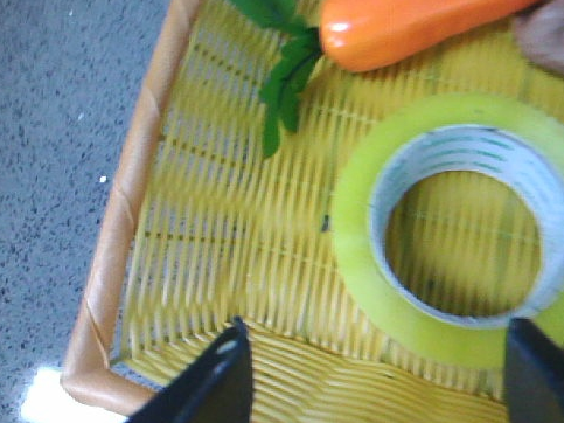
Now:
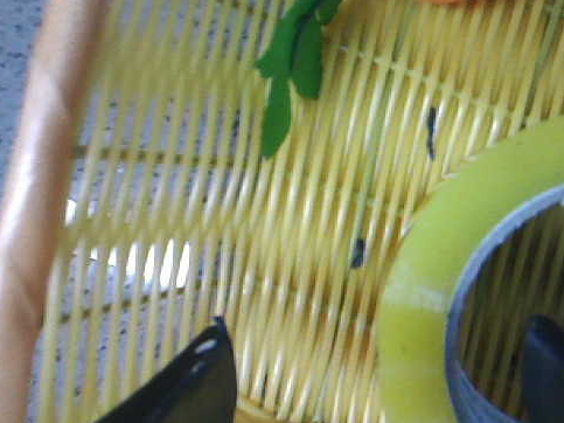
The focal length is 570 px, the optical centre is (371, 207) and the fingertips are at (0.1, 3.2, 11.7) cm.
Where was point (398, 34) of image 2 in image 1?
[343, 95]
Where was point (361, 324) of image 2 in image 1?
[329, 267]
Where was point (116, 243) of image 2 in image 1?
[177, 197]
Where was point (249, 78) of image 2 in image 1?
[253, 121]
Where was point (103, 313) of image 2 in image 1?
[168, 239]
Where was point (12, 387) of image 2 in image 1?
[116, 265]
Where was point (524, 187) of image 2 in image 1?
[405, 136]
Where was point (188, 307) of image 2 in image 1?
[216, 254]
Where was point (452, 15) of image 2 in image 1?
[374, 83]
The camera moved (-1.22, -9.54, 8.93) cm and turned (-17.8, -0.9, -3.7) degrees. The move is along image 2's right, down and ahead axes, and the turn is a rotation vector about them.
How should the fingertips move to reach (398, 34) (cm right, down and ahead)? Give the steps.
In image 1: (343, 95)
Lens distortion: small
With the camera's turn undone = (343, 95) rotated by (17.8, 0.9, 3.7) degrees = (364, -109)
Disparity in y = -109 − 34 = -143 px
Pixels from centre = -109 − 207 = -316 px
Depth = (focal length × move down − pixels from centre × move ahead) ÷ disparity = (570 × (-9.54) − (-316) × 8.93) ÷ (-143) = (-5437.8 − (-2821.88)) ÷ (-143) = -2615.92 ÷ (-143) = 18.3 cm
Right of the camera = (x − centre x) × depth ÷ focal length = (398 − 371) × 18.3 ÷ 570 = 0.9 cm
Down from the camera = (y − centre y) × depth ÷ focal length = (34 − 207) × 18.3 ÷ 570 = -5.6 cm
From the fingertips = (right, down, depth) − fingertips = (0.9, -5.6, 18.3) − (0.1, 3.2, 11.7) = (0.8, -8.8, 6.6) cm
Between the fingers? no
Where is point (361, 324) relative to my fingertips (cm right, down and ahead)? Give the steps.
In image 1: (329, 267)
Lens distortion: small
With the camera's turn undone = (329, 267) rotated by (17.8, 0.9, 3.7) degrees = (339, 86)
Disparity in y = 86 − 324 = -238 px
Pixels from centre = 86 − 207 = -121 px
Depth = (focal length × move down − pixels from centre × move ahead) ÷ disparity = (570 × (-9.54) − (-121) × 8.93) ÷ (-238) = (-5437.8 − (-1080.53)) ÷ (-238) = -4357.27 ÷ (-238) = 18.3 cm
Right of the camera = (x − centre x) × depth ÷ focal length = (361 − 371) × 18.3 ÷ 570 = -0.3 cm
Down from the camera = (y − centre y) × depth ÷ focal length = (324 − 207) × 18.3 ÷ 570 = 3.8 cm
From the fingertips = (right, down, depth) − fingertips = (-0.3, 3.8, 18.3) − (0.1, 3.2, 11.7) = (-0.4, 0.6, 6.6) cm
Between the fingers? no
